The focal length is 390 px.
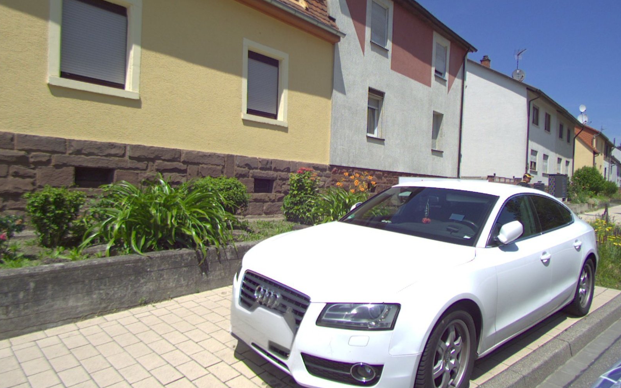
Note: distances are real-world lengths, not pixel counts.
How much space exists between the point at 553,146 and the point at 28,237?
32.6 metres

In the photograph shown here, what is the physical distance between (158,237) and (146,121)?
9.60 feet

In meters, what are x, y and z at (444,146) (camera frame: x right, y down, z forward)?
(5.35, -1.84, 15.53)

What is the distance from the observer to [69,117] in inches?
233

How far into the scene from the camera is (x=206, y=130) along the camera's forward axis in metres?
7.68

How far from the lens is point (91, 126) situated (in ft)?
20.1

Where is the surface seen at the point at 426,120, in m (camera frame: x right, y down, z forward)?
(4.27, -2.63, 14.32)

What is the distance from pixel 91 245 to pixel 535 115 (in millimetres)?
28149

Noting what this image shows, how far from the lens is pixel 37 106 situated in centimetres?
559

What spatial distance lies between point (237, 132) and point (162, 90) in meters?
1.80

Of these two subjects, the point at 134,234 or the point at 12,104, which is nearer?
the point at 134,234

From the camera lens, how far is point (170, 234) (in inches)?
193

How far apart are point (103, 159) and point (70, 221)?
1063 millimetres

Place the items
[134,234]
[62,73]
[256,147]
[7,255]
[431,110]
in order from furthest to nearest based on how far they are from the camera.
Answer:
[431,110] > [256,147] > [62,73] > [134,234] > [7,255]

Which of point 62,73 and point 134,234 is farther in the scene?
point 62,73

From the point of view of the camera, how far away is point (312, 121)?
32.7 ft

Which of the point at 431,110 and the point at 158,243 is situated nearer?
the point at 158,243

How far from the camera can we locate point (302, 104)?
9.65 meters

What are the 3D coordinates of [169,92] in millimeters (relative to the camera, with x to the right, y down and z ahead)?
(-2609, -1799, 7057)

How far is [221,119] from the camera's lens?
7.93m

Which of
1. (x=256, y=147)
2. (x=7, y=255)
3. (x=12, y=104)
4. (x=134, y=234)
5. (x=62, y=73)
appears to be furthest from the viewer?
(x=256, y=147)

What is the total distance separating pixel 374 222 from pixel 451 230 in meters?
1.04

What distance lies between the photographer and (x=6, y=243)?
460 centimetres
